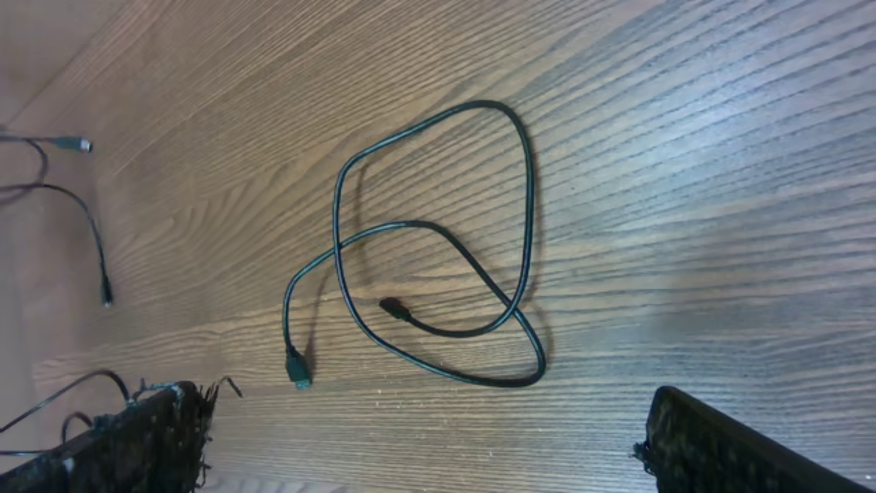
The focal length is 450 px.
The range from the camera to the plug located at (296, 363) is 0.375 m.
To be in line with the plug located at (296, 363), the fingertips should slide 0.118 m left.
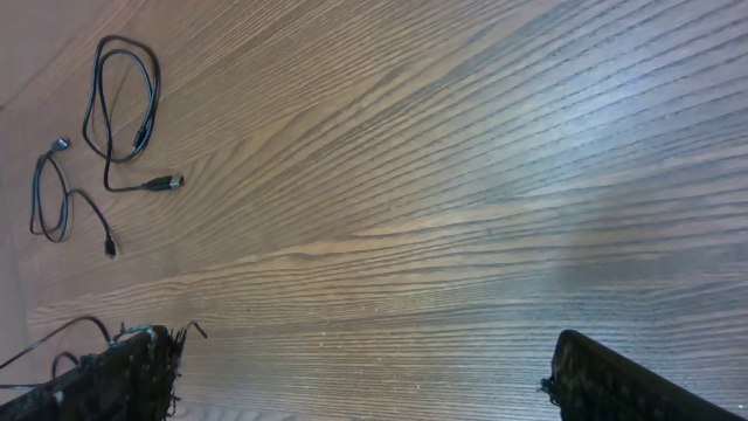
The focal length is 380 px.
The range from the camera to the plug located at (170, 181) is 0.441 m.
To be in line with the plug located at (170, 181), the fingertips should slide 0.237 m left.
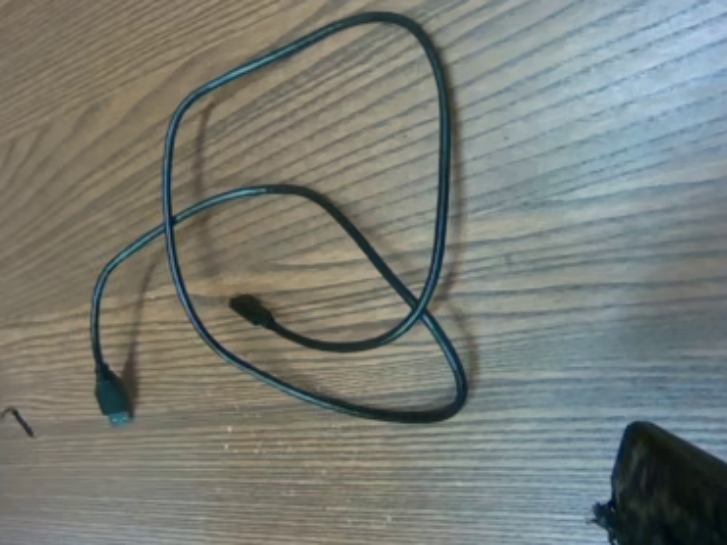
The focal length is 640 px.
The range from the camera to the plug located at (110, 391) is 0.376 m.
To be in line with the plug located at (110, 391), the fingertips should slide 0.119 m left.
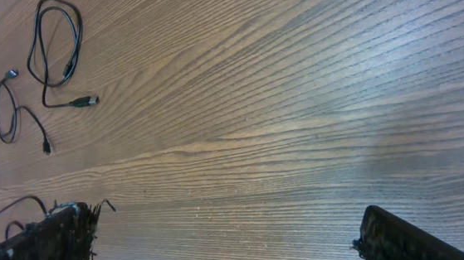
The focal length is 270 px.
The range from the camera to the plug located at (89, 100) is 0.443 m.
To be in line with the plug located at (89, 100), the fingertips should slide 0.238 m left.
